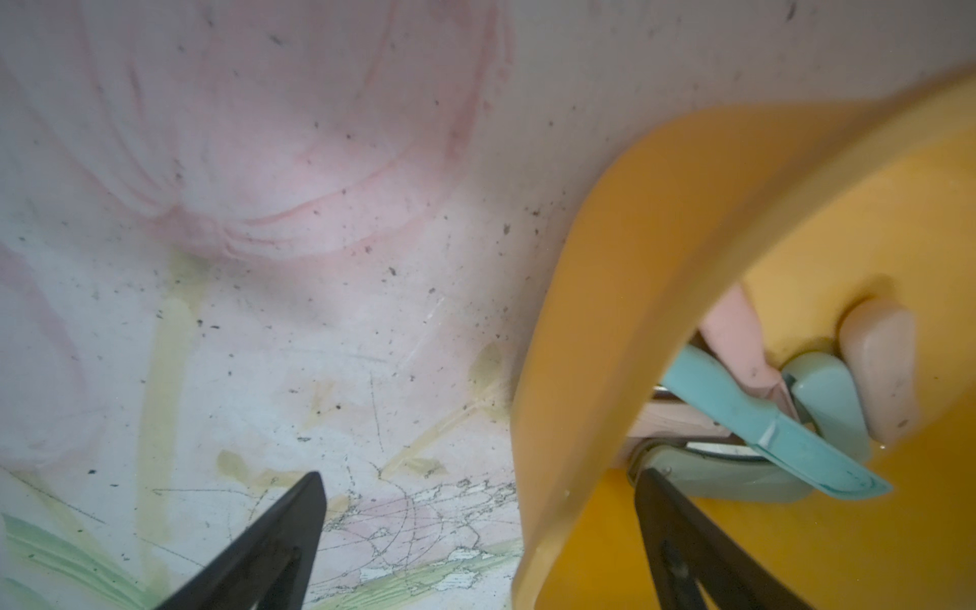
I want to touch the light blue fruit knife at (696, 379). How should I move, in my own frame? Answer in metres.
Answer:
right by 0.078 m; up by 0.007 m; forward by 0.037 m
